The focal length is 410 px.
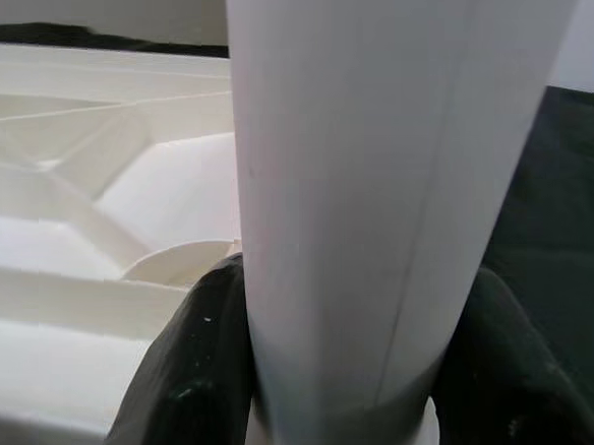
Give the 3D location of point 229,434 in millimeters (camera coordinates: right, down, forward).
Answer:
(-10, 31, 59)

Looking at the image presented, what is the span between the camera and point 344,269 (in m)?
0.05

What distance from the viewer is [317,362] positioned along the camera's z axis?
0.06 meters

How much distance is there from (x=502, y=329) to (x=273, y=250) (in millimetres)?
35

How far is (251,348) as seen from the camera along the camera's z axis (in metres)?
0.07

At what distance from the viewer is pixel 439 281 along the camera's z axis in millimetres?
54

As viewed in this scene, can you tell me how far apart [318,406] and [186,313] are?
25 mm

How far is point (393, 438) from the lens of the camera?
0.07m

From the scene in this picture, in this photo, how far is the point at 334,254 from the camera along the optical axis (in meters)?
0.05

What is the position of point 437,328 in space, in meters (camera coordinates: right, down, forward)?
(0.020, 0.015, 0.058)

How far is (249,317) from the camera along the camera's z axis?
65 mm

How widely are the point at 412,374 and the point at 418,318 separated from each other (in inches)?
0.44

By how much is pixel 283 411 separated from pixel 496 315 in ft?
0.12

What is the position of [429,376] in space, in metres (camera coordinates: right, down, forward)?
(0.021, 0.024, 0.064)

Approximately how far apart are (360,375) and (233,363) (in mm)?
19

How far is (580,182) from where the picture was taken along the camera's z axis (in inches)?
9.15

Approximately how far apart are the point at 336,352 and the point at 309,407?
1.3 centimetres

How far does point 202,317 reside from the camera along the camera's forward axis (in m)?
0.06
